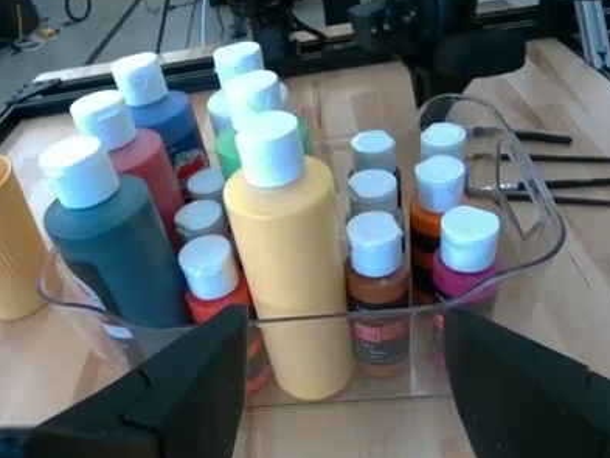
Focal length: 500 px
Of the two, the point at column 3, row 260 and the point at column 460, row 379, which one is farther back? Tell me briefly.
The point at column 3, row 260 is farther.
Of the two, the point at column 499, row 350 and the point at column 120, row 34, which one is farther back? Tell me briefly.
The point at column 120, row 34 is farther.
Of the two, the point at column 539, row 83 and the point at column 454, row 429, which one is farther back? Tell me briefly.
The point at column 539, row 83 is farther.
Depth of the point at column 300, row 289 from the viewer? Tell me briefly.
I'd say 228 millimeters.
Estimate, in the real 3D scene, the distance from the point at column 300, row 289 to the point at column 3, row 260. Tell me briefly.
My estimate is 245 millimeters.
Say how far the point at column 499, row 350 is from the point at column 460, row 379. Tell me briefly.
I get 16 millimeters.
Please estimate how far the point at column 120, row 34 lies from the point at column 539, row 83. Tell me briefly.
Just about 3686 millimeters.
